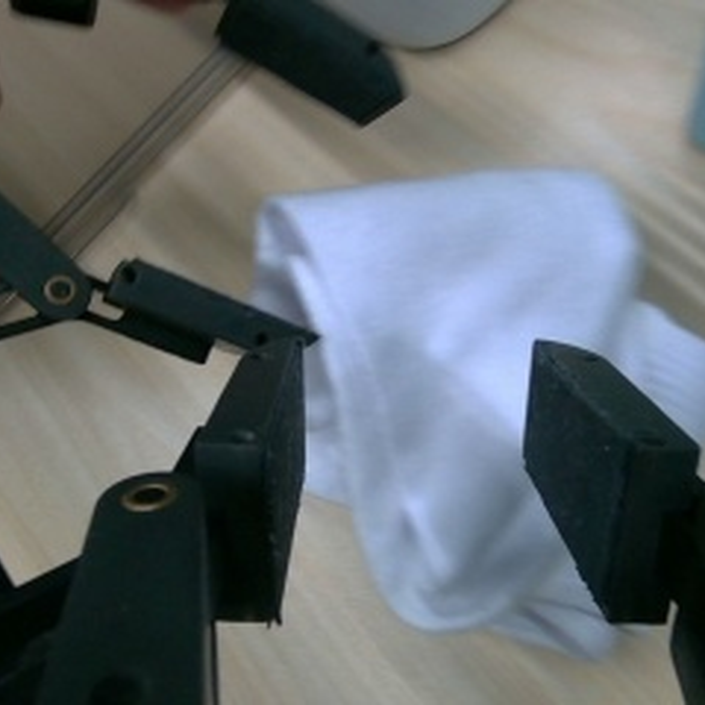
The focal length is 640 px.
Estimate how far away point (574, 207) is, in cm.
14.8
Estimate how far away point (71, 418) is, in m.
0.22
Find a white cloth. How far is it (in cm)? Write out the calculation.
Pixel: (439, 271)
Edge pixels: (472, 174), (522, 638)
Apparent span = sqrt((522 - 472)^2 + (638 - 174)^2) = 467 px
Real span ≈ 11.1 cm
Depth = focal length * real span / apparent span = 640 * 11.1 / 467 = 15.2 cm
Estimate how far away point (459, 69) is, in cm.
21.4
